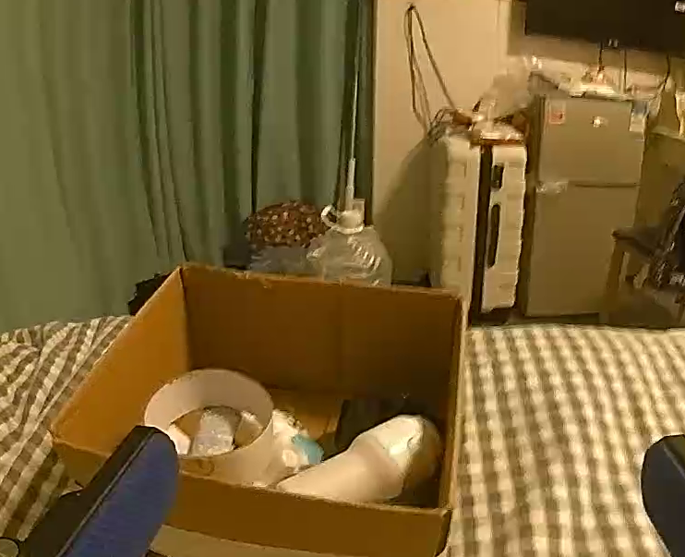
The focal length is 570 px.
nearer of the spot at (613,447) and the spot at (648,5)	The spot at (613,447).
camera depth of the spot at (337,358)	0.4 metres.
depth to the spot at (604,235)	1.8 metres.
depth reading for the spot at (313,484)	0.3 metres.
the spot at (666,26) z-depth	1.8 metres.
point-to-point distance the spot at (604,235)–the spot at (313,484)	1.8 metres.
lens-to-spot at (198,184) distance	2.2 metres.
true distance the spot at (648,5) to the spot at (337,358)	2.1 metres.
